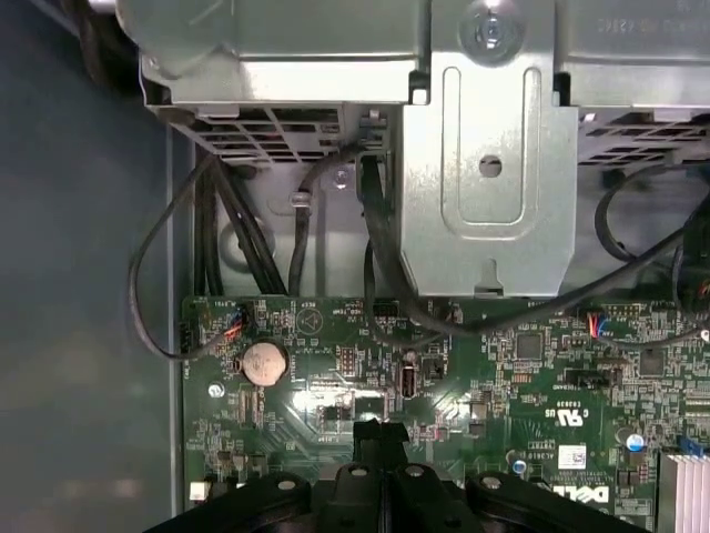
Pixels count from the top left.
I'd like to know the width of the round coin battery. Answer in mm.
Answer:
20
Distance of the round coin battery from the lens in mm?
Answer:
201
